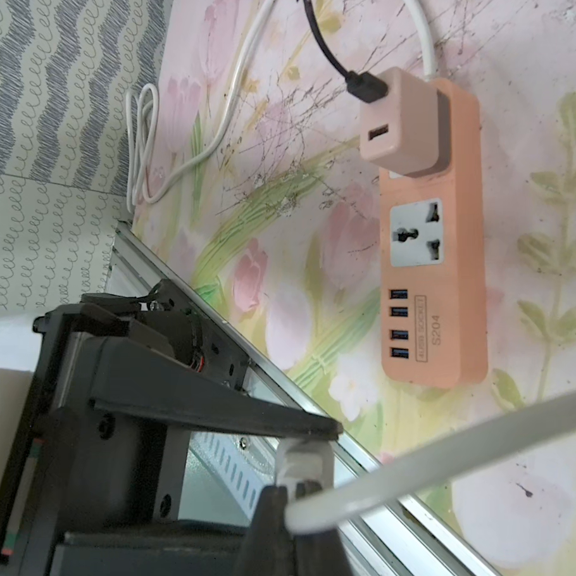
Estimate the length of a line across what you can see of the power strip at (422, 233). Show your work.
True span ≈ 5.6 cm
Endpoints: (382, 235), (482, 232)
Span in pixels = √((482 - 382)² + (235 - 232)²) = 100 px
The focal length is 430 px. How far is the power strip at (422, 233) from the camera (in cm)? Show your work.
Depth = focal length × true span / span in pixels = 430 × 5.6 / 100 = 24.1 cm
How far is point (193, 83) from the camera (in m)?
0.534
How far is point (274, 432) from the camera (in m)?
0.136
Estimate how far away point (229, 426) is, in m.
0.136
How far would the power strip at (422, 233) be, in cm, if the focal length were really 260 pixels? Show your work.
Depth = focal length × true span / span in pixels = 260 × 5.6 / 100 = 14.6 cm
